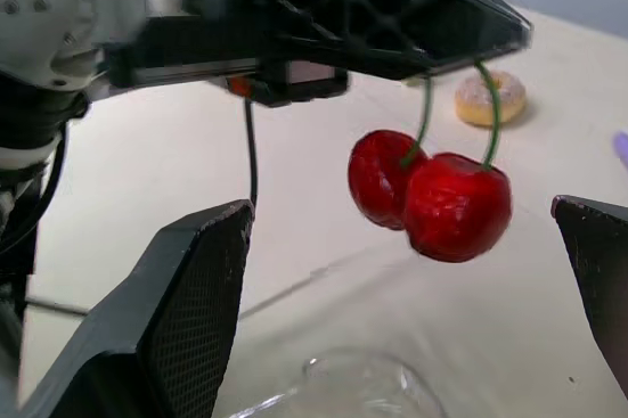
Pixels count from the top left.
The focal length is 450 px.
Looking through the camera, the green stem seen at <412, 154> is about 12.9cm away.
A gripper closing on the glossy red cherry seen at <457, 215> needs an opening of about 2.5cm.
